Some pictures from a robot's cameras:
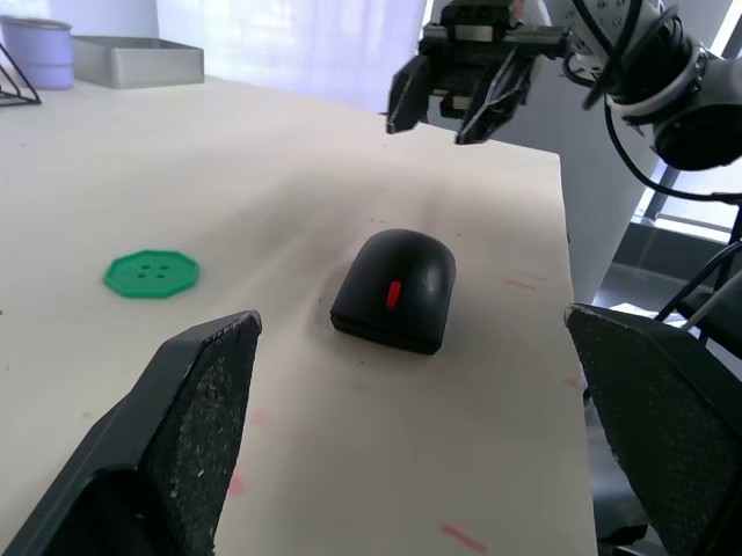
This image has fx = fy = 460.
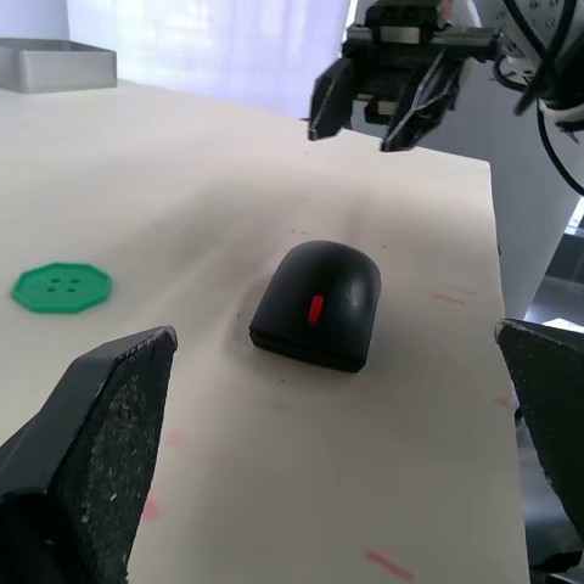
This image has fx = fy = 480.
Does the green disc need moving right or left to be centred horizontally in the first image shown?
right

